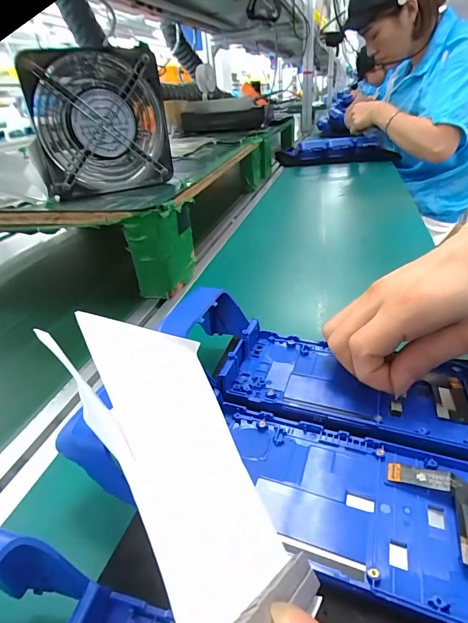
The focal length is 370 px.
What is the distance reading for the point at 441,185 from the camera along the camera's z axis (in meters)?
1.068

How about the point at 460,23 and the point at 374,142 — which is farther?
the point at 374,142

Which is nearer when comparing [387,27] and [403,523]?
[403,523]

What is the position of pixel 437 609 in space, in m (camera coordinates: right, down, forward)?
(0.080, 0.118, 0.145)

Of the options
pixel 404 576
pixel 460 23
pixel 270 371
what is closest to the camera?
pixel 404 576

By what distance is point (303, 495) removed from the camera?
19.2cm

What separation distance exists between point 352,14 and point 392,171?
0.409 meters

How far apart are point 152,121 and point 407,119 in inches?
31.00

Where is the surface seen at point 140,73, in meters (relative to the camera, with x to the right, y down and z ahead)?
(-0.108, -0.275, 0.422)

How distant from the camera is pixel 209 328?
33.0 centimetres

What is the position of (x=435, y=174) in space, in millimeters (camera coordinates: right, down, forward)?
(579, -394, 1053)

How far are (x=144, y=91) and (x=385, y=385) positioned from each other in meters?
0.421

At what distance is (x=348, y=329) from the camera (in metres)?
0.245

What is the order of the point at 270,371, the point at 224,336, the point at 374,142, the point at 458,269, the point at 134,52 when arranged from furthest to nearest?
1. the point at 374,142
2. the point at 134,52
3. the point at 224,336
4. the point at 270,371
5. the point at 458,269

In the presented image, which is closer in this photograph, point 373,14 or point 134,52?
point 134,52

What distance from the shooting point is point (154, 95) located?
1.447ft

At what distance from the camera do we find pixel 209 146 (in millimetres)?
741

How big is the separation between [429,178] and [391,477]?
1.102 meters

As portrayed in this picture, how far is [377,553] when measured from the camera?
0.546 ft

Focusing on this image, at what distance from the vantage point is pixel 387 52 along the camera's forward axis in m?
0.970

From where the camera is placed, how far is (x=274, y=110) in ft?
5.871

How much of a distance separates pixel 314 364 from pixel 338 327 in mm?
41

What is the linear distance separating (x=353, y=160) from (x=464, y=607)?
117.4 cm
